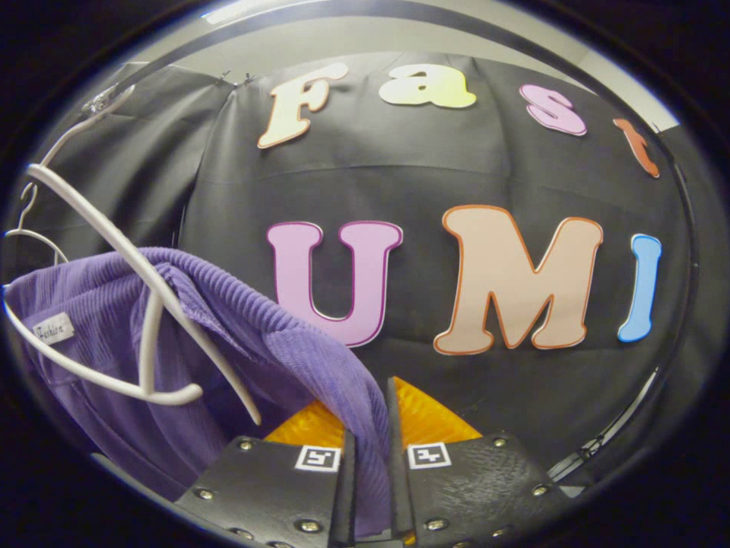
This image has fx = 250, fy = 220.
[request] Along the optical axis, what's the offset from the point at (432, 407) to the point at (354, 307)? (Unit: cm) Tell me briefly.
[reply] I'd say 37.4 centimeters.
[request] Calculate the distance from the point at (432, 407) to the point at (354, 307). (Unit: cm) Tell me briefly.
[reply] Just about 37.7 centimeters.
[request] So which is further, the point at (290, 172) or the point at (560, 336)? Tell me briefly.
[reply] Looks like the point at (290, 172).
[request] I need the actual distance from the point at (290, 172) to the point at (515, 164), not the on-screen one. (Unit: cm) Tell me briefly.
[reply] Straight line: 50.2 centimeters.
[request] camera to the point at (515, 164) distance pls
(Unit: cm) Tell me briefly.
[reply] 38.0 centimeters from the camera.
